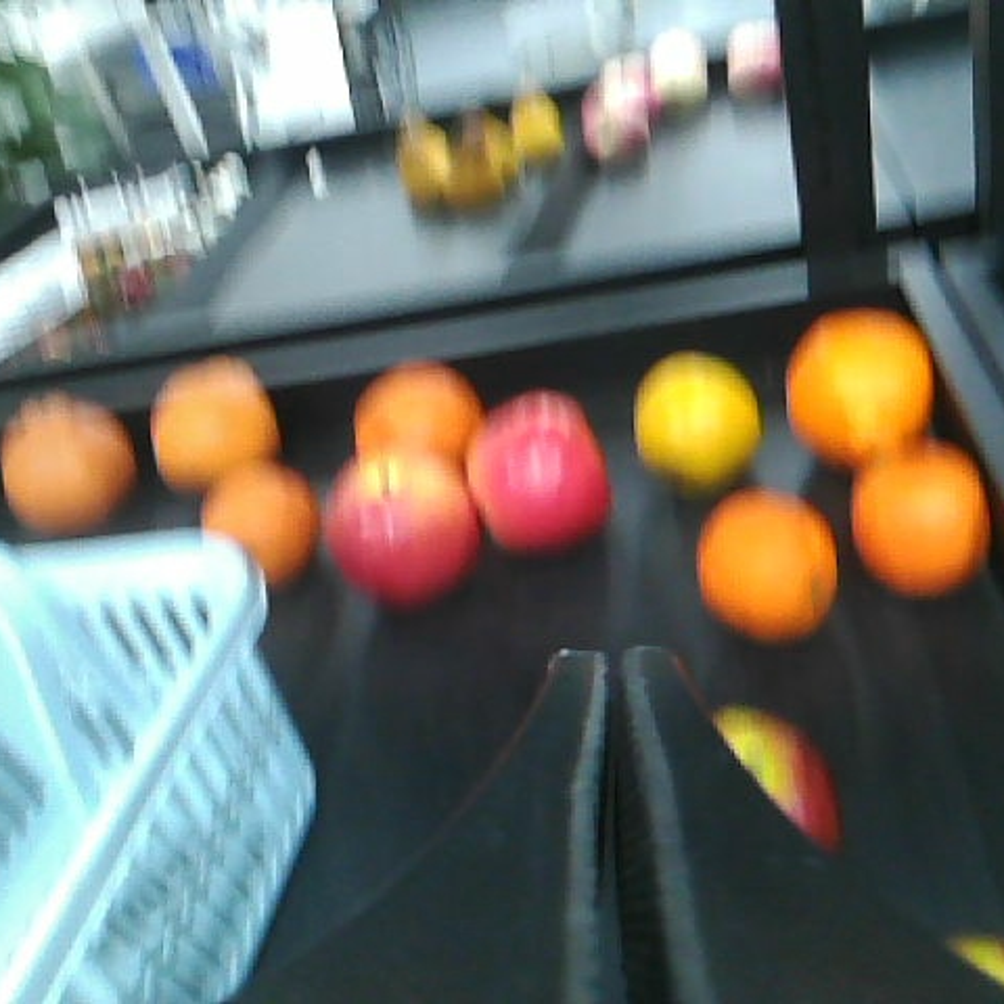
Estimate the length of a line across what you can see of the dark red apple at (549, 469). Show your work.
True size: about 8.3 cm
Opposite edges: (474, 499), (599, 450)
Size in pixels = sqrt((599 - 474)^2 + (499 - 450)^2) = 134 px
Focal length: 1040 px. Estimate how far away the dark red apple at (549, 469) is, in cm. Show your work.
Distance = focal length * true size / size in pixels = 1040 * 8.3 / 134 = 64.4 cm
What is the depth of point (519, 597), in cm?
64.9
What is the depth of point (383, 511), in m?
0.618
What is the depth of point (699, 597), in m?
0.613
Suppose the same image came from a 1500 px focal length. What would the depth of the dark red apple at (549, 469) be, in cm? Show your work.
Distance = focal length * true size / size in pixels = 1500 * 8.3 / 134 = 92.9 cm
